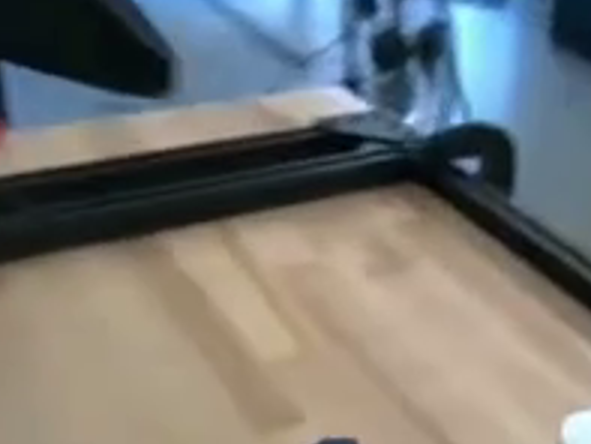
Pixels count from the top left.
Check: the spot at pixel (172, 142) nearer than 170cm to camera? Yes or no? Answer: yes
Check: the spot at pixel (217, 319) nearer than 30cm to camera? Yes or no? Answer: no
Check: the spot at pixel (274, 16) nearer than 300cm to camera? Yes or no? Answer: no
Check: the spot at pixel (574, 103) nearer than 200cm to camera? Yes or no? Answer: no
